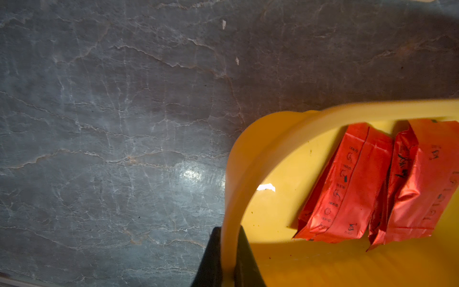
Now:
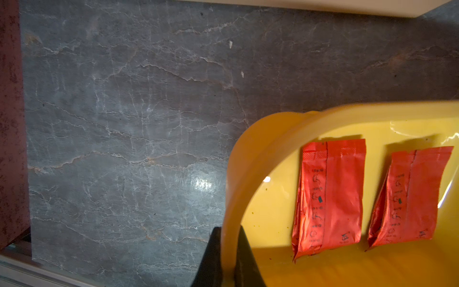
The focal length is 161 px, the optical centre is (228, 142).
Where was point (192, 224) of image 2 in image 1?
[181, 227]
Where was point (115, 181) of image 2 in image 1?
[91, 182]
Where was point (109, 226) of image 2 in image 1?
[87, 232]
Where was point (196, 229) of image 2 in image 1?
[185, 231]
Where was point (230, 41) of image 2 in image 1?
[223, 21]
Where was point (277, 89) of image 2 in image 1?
[276, 79]
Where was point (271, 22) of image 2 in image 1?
out of view
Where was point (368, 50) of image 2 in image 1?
[376, 38]
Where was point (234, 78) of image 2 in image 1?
[227, 65]
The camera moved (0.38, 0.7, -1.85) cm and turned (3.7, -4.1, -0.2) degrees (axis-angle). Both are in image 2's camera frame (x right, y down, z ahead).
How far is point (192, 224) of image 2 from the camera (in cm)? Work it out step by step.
Same point in image 1: (181, 227)
Lens distortion: small, but non-square pixels can throw off triangulation
Depth ~ 20.0 cm
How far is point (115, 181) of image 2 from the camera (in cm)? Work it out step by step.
Same point in image 1: (91, 182)
Lens distortion: small
With the camera's turn undone = (91, 182) rotated by (-3.7, 4.1, 0.2) degrees = (107, 190)
Shift in y = 190 - 181 = 9 px, too small to triangulate
Depth ~ 19.8 cm
